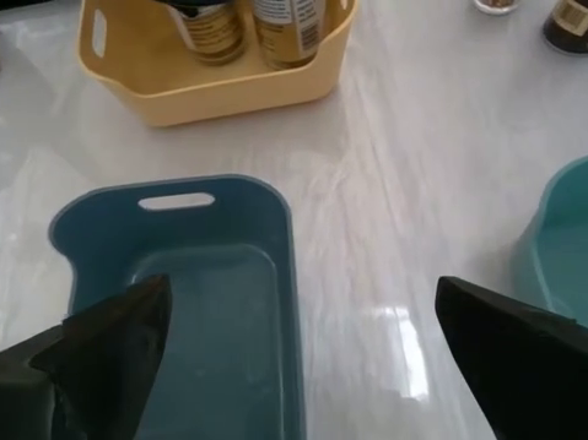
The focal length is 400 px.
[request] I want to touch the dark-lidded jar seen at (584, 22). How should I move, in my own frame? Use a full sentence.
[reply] In gripper coordinates, the offset from the fingertips to the dark-lidded jar seen at (584, 22) is 227 mm to the right, 93 mm up and 237 mm forward.
